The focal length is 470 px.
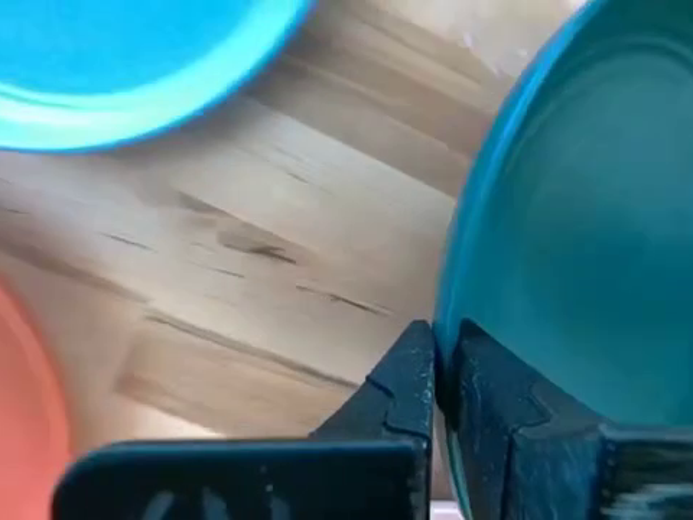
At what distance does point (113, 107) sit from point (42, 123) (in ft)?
0.072

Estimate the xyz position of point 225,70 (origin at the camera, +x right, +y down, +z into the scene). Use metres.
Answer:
(-0.040, -0.064, 0.162)

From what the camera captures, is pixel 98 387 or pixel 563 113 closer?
pixel 563 113

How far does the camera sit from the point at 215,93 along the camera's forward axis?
15.7cm

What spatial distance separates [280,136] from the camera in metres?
0.189

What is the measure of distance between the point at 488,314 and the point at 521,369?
49 mm

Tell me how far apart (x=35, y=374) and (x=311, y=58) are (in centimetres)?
16.3

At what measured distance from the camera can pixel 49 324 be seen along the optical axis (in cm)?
20.1

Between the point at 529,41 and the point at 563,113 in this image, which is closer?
the point at 563,113

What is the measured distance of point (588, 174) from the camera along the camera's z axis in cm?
13.1

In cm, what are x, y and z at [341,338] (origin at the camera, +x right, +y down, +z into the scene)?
(-0.2, 3.3, 20.0)

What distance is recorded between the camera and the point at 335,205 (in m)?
0.192

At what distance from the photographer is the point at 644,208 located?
0.140 meters

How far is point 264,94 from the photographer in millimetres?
187

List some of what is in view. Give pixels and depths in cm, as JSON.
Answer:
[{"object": "plate", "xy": [648, 217], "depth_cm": 14.2}]

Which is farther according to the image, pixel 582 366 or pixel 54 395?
pixel 54 395

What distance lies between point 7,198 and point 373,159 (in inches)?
5.58

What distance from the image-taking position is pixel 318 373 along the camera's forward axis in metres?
0.203
